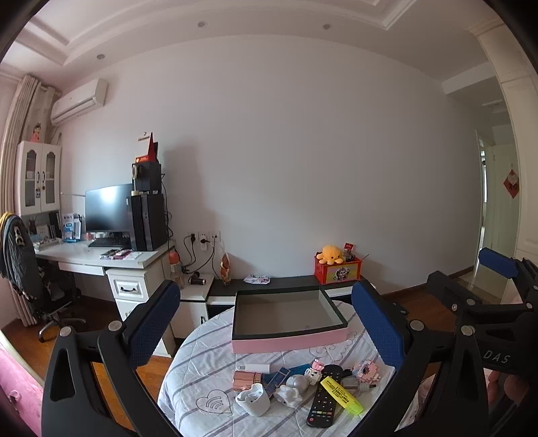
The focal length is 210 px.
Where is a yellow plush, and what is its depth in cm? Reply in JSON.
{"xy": [329, 255], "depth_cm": 140.5}
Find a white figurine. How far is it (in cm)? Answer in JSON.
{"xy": [286, 395], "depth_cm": 25.3}
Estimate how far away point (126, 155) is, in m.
1.399
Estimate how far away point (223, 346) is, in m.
0.436
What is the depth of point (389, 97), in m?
1.481
